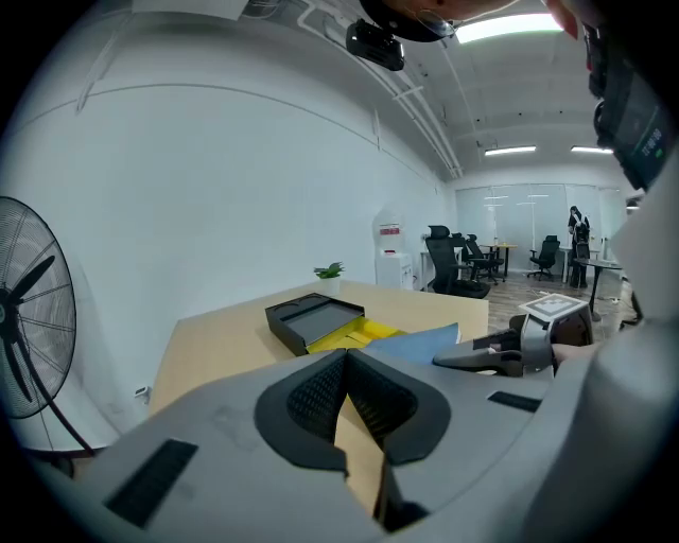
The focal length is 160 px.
<question>What's the distance to point (447, 152) from the camera position? [millimetres]</question>
<answer>2486 mm.</answer>
<question>How much farther from the camera is point (266, 259) than the box at (315, 319)? [millimetres]</question>
<answer>The gap is 447 mm.</answer>
<question>Identify the one closer to the camera: point (431, 220) or point (319, 317).</question>
<answer>Point (319, 317) is in front.</answer>
<question>Depth of point (262, 221) from the viewer? [millimetres]</question>
<answer>The camera is 836 mm from point (262, 221).</answer>
<question>How far away does point (316, 338) sit from the point where this was shot? [millimetres]</question>
<answer>About 332 mm from the camera.</answer>
